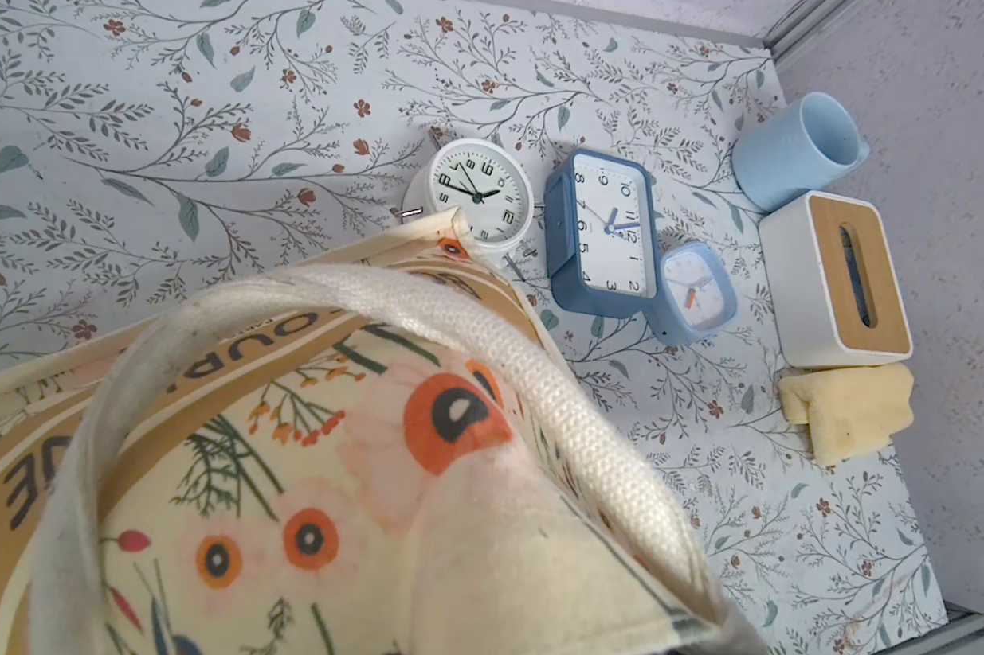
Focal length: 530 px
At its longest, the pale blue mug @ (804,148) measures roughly 5.6 in.
